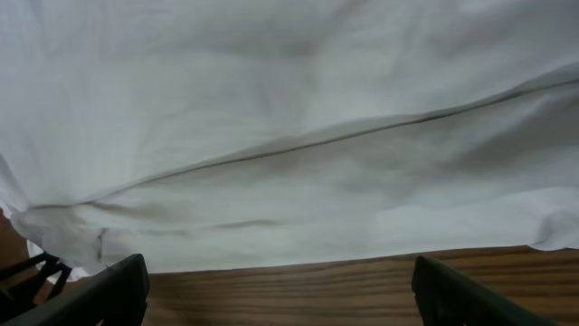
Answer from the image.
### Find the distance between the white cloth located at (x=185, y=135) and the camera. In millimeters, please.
212

